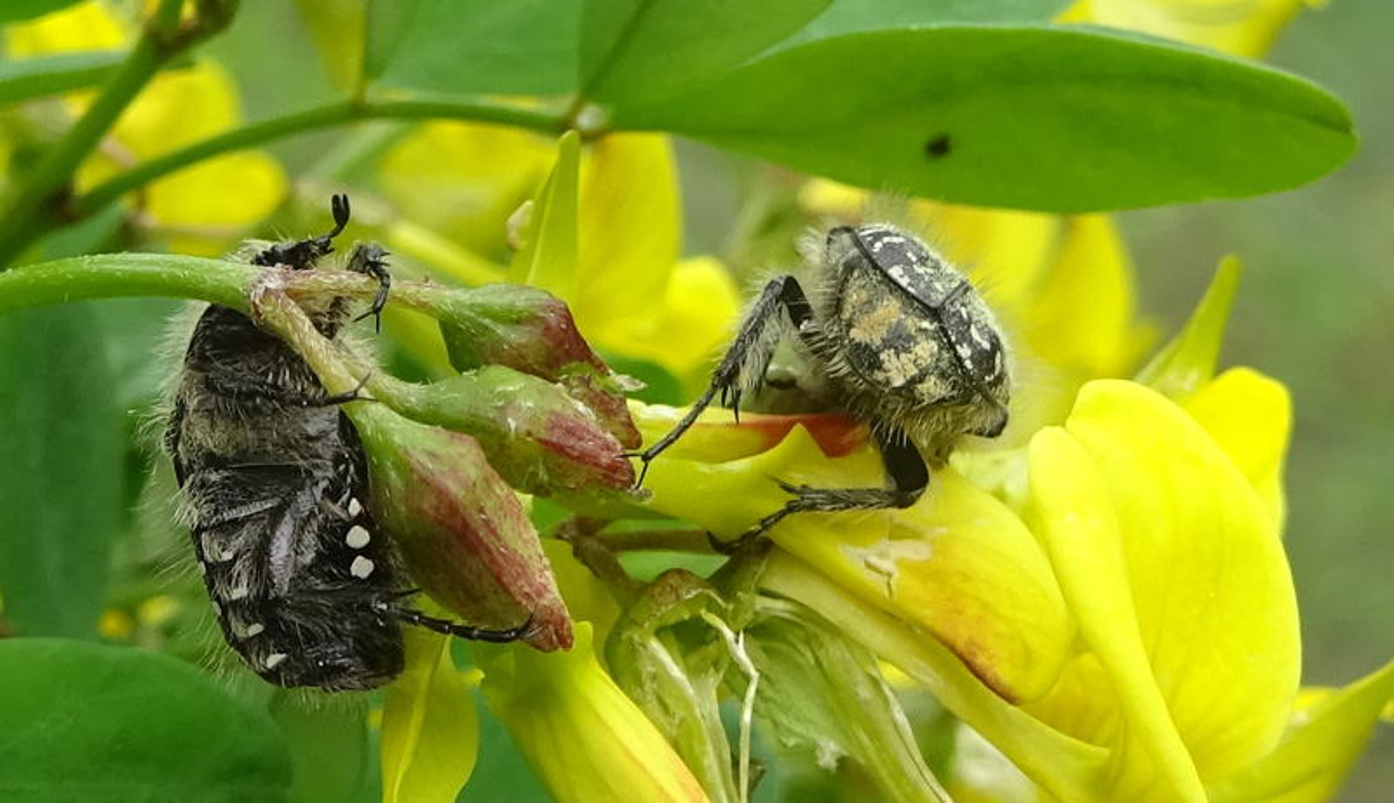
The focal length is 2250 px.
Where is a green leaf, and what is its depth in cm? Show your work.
Pixel: (1016, 115)
Edge pixels: (619, 105), (1351, 136)
Apparent span = √((1351 - 619)² + (136 - 105)²) = 733 px
True span ≈ 2.0 cm
Depth = focal length · true span / apparent span = 2250 · 2.0 / 733 = 6.1 cm
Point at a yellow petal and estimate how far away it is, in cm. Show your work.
Pixel: (900, 553)
Edge pixels: (666, 455), (1070, 633)
Apparent span = √((1070 - 666)² + (633 - 455)²) = 441 px
True span ≈ 1.1 cm
Depth = focal length · true span / apparent span = 2250 · 1.1 / 441 = 5.6 cm
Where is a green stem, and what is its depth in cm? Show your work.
Pixel: (309, 124)
Edge pixels: (72, 204), (556, 117)
Apparent span = √((556 - 72)² + (204 - 117)²) = 492 px
True span ≈ 1.4 cm
Depth = focal length · true span / apparent span = 2250 · 1.4 / 492 = 6.4 cm
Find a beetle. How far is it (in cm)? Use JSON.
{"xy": [290, 495], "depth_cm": 5.1}
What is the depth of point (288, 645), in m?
0.051
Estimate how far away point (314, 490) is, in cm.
5.1
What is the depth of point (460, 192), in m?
0.092
